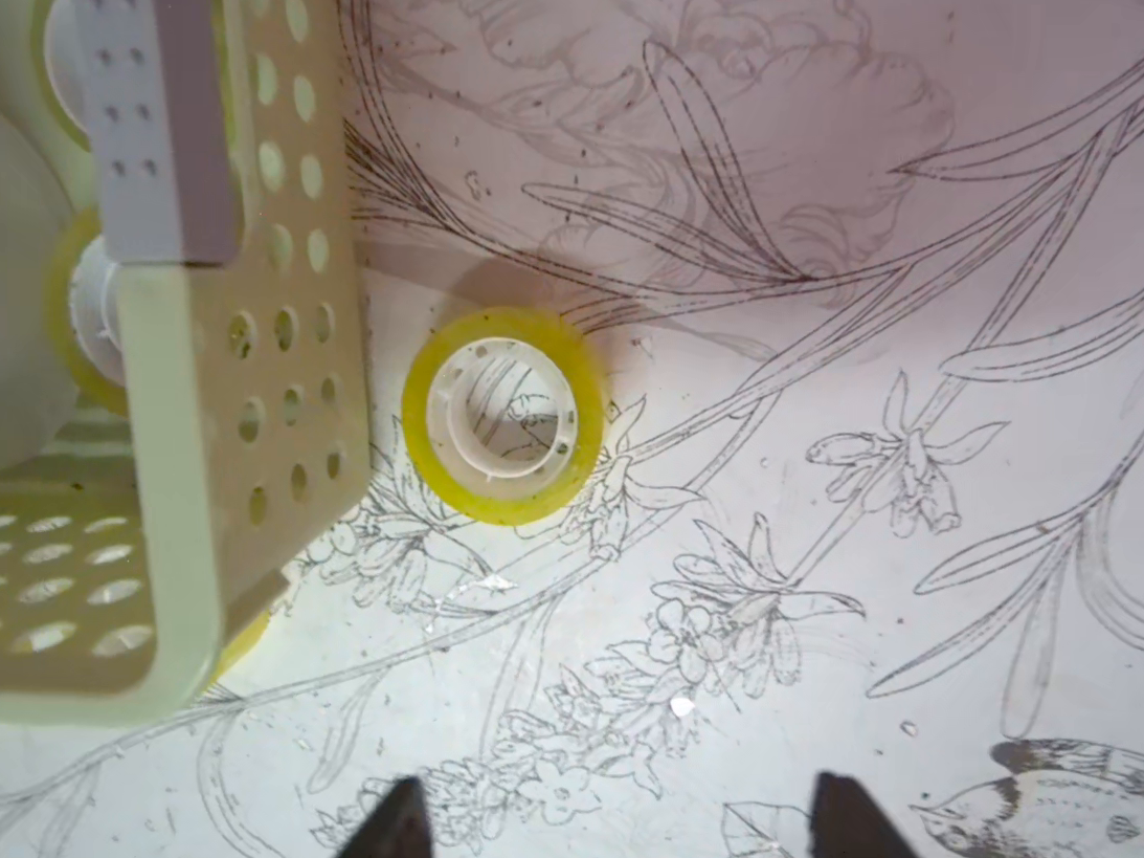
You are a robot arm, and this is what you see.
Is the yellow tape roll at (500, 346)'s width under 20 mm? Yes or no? no
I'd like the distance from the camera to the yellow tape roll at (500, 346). about 17.0 cm
